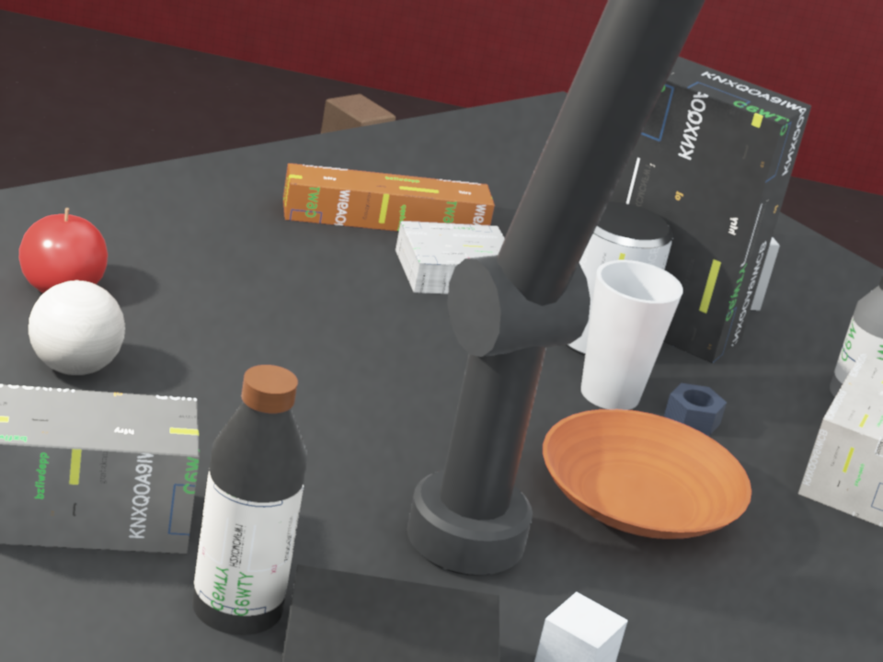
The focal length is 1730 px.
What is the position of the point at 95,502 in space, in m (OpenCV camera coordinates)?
(-0.210, 0.104, 1.048)

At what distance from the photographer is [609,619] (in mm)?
1035

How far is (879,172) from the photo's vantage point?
4.204 metres

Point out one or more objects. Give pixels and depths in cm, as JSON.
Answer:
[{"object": "box", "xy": [381, 199], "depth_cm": 150.5}, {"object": "bottle", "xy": [251, 508], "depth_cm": 97.5}]

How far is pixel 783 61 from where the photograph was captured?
13.460ft

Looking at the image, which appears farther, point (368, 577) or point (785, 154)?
point (785, 154)

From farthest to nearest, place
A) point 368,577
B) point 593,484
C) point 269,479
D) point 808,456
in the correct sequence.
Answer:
point 808,456
point 593,484
point 368,577
point 269,479

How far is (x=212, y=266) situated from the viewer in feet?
4.623

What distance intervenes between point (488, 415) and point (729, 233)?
0.381 metres

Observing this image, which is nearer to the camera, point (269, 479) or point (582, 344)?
point (269, 479)

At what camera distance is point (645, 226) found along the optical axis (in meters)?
1.357

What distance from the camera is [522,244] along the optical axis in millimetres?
1000

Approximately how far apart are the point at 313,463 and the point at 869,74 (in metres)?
3.184

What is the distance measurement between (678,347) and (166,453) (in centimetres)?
53.2

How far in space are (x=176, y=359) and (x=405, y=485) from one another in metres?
0.211

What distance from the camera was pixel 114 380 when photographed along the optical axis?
4.055 ft

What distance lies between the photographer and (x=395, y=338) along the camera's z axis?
4.455ft

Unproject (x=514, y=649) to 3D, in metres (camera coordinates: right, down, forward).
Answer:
(0.045, 0.194, 1.053)
